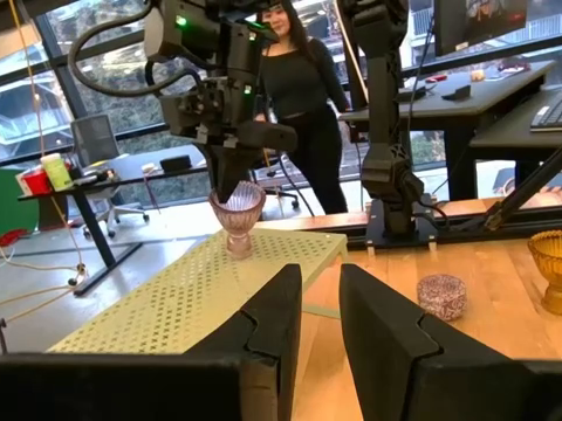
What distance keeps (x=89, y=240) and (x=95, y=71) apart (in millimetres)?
1653

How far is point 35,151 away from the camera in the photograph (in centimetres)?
420.3

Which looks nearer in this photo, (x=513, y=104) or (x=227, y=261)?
(x=227, y=261)

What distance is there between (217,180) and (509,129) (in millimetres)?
846

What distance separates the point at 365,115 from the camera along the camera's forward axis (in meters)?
1.194

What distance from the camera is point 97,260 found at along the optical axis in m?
3.321

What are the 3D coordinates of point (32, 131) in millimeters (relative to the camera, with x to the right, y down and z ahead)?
(-2717, -861, 4120)

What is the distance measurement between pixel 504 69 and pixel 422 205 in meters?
0.869

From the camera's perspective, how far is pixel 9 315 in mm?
2703

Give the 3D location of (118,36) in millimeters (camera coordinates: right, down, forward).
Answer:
(-1508, -1614, 3517)

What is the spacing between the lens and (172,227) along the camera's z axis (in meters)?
3.582

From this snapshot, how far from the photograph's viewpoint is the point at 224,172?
18.04 inches

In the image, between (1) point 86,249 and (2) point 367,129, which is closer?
(2) point 367,129

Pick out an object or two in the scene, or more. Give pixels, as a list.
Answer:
- person (297, 81)

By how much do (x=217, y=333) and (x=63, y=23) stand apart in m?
4.424

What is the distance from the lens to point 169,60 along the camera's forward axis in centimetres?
40.5

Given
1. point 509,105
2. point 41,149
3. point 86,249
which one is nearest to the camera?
point 509,105

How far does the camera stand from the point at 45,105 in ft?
12.919
